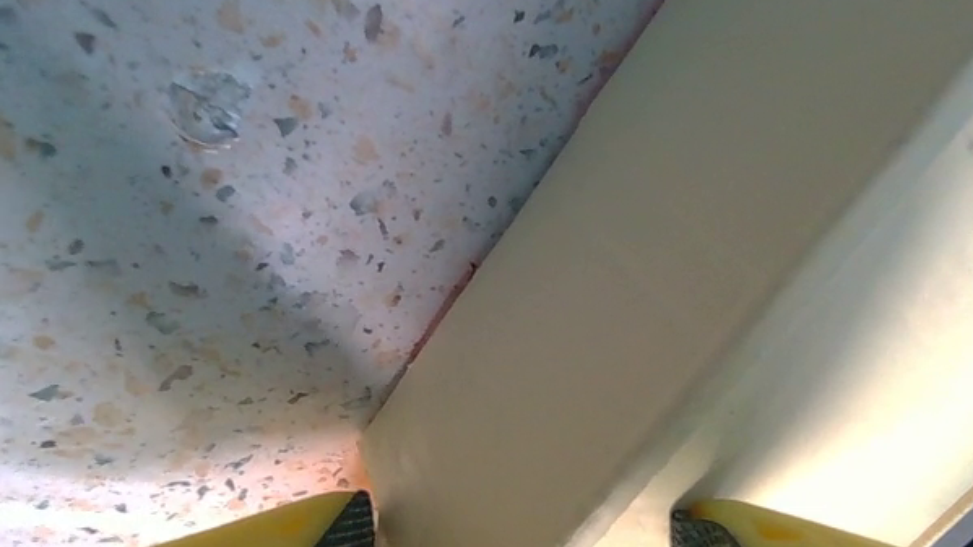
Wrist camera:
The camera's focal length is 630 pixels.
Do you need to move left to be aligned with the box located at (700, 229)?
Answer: No.
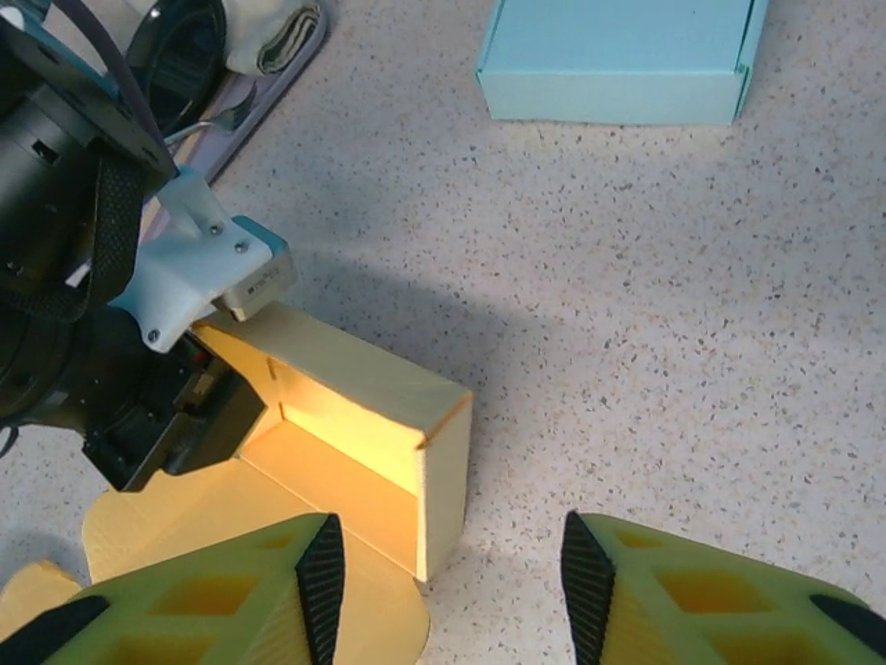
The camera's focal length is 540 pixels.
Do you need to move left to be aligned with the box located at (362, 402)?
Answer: Yes.
